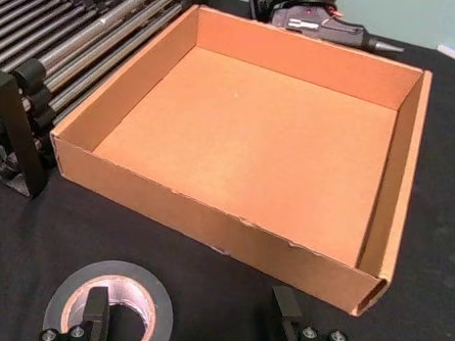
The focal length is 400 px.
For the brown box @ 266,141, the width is 20.1cm.
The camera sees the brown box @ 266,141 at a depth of 30.0cm.
